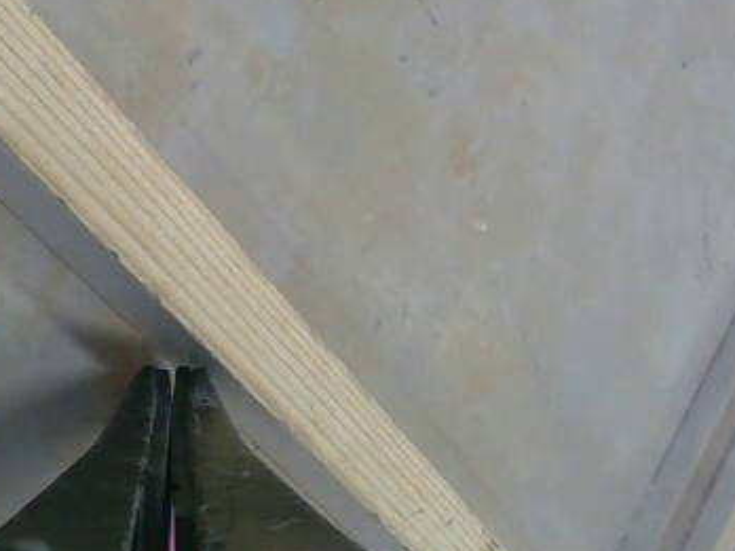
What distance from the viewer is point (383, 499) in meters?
0.177

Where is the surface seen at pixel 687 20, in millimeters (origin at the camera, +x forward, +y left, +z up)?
(258, -81, 66)

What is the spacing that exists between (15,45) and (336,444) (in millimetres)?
90

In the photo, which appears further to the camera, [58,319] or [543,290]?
[543,290]

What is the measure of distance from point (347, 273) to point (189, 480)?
0.088 m

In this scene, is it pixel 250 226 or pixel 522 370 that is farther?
pixel 522 370

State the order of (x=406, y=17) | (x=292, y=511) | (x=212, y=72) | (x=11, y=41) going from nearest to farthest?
(x=292, y=511), (x=11, y=41), (x=212, y=72), (x=406, y=17)

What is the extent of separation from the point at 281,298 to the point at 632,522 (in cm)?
16.7

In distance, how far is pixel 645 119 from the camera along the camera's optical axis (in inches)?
9.86

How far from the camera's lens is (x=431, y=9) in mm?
185

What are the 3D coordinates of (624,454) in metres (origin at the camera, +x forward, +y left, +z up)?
(0.271, -0.069, -0.050)

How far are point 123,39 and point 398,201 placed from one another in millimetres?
70

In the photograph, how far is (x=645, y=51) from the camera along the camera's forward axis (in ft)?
0.804

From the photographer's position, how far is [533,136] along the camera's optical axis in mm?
216

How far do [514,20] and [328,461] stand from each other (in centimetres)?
10.3

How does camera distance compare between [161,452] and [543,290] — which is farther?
[543,290]

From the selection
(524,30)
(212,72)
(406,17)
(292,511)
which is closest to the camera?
(292,511)

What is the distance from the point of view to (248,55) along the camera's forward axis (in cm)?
15.3

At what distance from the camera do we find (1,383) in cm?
12.6

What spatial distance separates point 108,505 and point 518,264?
149mm

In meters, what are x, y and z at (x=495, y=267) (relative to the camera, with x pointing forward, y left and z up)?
(0.214, -0.027, 0.002)

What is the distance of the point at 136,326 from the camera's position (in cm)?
14.3

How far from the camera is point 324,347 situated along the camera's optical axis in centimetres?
16.4
